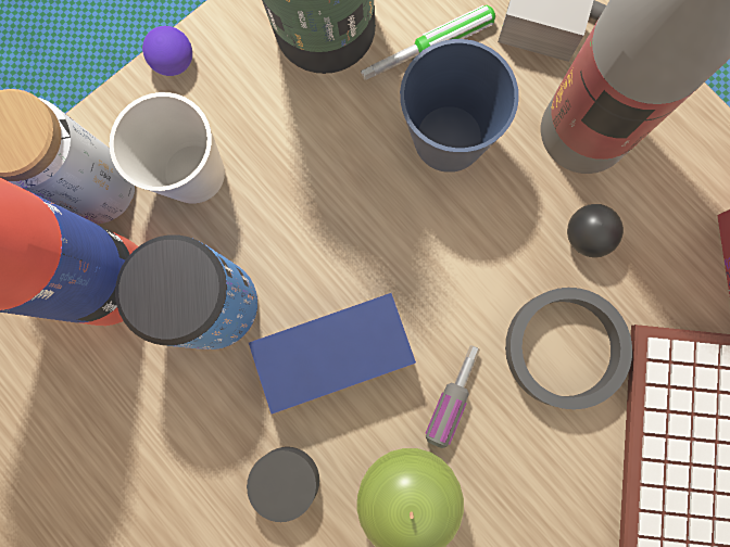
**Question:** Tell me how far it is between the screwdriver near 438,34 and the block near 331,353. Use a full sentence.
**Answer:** The segment joining the screwdriver near 438,34 and the block near 331,353 has a length of 28.0 centimetres.

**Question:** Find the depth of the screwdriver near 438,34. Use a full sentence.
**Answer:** The screwdriver near 438,34 appears at a camera distance of 55.9 centimetres.

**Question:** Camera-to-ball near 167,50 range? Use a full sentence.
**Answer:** The ball near 167,50 has a depth from the camera of 54.5 centimetres.

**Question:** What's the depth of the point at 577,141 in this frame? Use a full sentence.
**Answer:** Along the camera's viewing axis, the point at 577,141 is 49.9 centimetres out.

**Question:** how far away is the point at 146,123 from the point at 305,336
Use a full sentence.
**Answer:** Measured in 3D, the distance from the point at 305,336 to the point at 146,123 is 20.3 centimetres.

